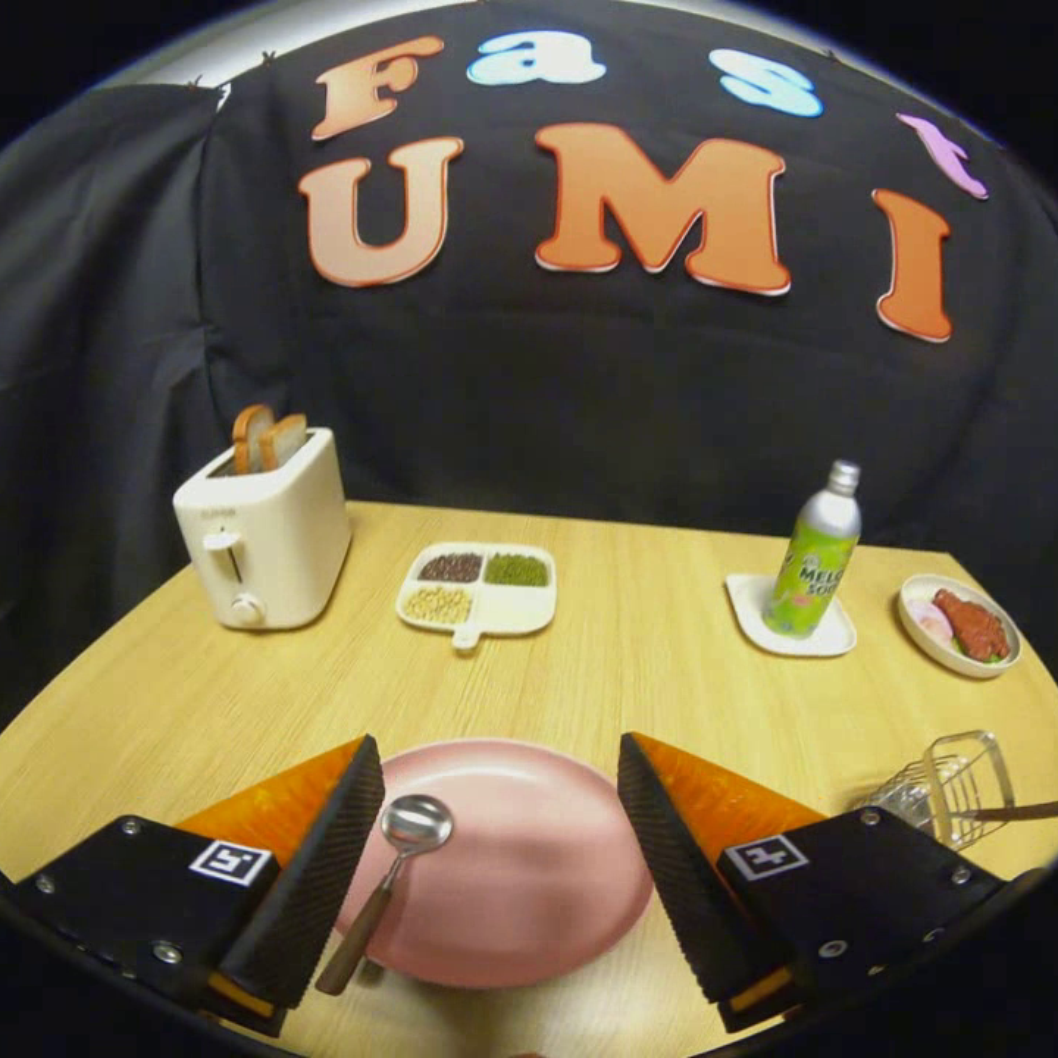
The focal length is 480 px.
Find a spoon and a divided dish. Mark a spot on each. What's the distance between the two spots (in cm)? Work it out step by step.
Spoon: at (390, 882), depth ≈ 21.4 cm
Divided dish: at (479, 591), depth ≈ 50.2 cm
Offset in the image plane ≈ 18.2 cm
Depth offset = 50.2 - 21.4 = 28.8 cm
Distance = √(offset in the image plane² + depth offset²) = √(18.2² + 28.8²) = 34.1 cm
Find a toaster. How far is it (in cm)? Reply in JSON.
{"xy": [265, 537], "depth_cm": 38.4}
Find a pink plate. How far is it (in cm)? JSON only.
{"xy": [526, 882], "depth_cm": 22.1}
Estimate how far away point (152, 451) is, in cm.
68.2
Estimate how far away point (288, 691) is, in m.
0.374
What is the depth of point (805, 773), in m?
0.276
